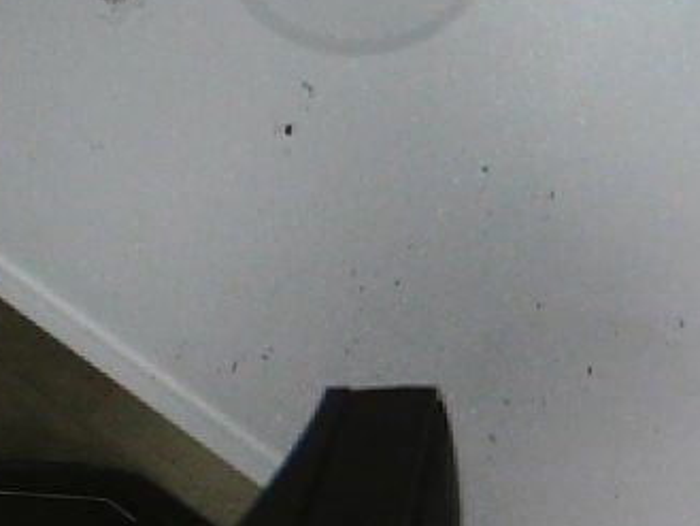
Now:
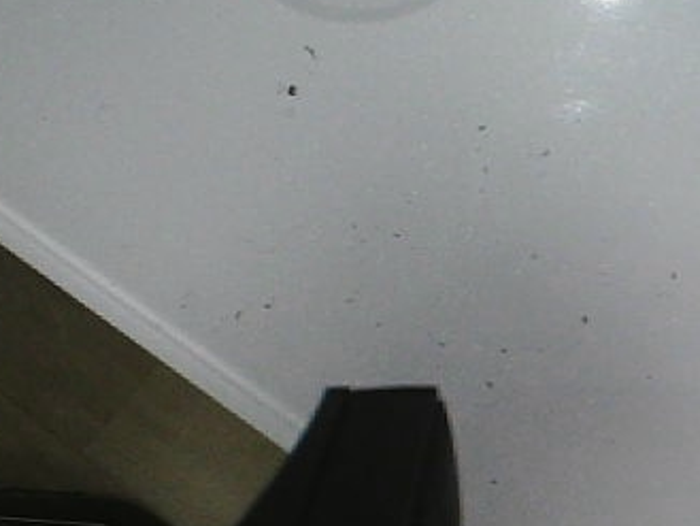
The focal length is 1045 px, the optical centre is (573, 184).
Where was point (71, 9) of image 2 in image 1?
[59, 42]
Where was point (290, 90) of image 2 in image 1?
[287, 129]
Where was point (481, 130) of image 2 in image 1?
[484, 171]
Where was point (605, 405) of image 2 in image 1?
[609, 460]
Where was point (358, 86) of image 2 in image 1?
[357, 124]
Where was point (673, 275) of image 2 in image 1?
[679, 324]
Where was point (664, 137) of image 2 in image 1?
[672, 177]
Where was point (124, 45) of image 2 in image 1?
[115, 81]
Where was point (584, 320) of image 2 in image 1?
[588, 371]
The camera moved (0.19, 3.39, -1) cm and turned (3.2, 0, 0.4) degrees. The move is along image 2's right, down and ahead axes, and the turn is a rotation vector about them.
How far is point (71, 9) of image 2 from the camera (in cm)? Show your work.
Same point in image 1: (59, 42)
Lens distortion: small
With the camera's turn undone = (59, 42) rotated by (-3.2, 0, -0.4) degrees = (61, 105)
Disparity in y = 105 − 9 = 96 px
Pixels from centre = 105 − 184 = -79 px
Depth = (focal length × move down − pixels from centre × move ahead) / disparity = (1045 × 3.39 − (-79) × (-1)) / 96 = (3542.55 − 79) / 96 = 3463.55 / 96 = 36.1 cm
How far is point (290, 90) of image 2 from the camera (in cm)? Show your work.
Same point in image 1: (287, 129)
Lens distortion: small
With the camera's turn undone = (287, 129) rotated by (-3.2, 0, -0.4) degrees = (287, 189)
Disparity in y = 189 − 90 = 99 px
Pixels from centre = 189 − 184 = 5 px
Depth = (focal length × move down − pixels from centre × move ahead) / disparity = (1045 × 3.39 − 5 × (-1)) / 99 = (3542.55 − (-5)) / 99 = 3547.55 / 99 = 35.8 cm
